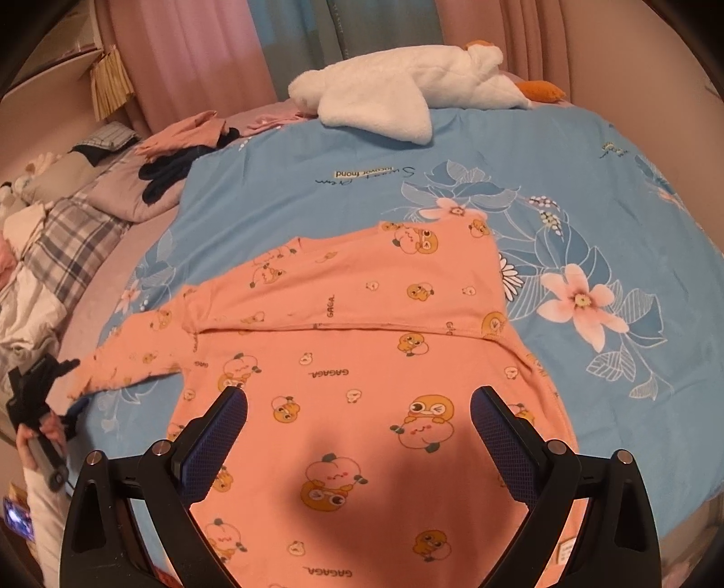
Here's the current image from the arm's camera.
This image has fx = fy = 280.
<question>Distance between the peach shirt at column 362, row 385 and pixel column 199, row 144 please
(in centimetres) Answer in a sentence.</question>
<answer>It's about 75.4 cm.</answer>
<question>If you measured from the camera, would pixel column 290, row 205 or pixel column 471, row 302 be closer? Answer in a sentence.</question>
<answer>Pixel column 471, row 302 is in front.</answer>
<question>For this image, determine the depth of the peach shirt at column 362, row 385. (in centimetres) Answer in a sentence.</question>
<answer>It's 21.7 cm away.</answer>
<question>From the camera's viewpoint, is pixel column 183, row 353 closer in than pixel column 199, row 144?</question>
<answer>yes</answer>
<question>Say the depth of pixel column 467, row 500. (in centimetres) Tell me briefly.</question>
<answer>Somewhere near 14.3 cm.</answer>
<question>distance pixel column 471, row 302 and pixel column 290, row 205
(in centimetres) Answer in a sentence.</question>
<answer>My estimate is 34.0 cm.</answer>
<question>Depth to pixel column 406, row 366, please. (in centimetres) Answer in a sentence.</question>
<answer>That's 22.0 cm.</answer>
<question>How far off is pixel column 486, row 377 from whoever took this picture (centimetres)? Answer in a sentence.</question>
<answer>Its depth is about 19.6 cm.</answer>
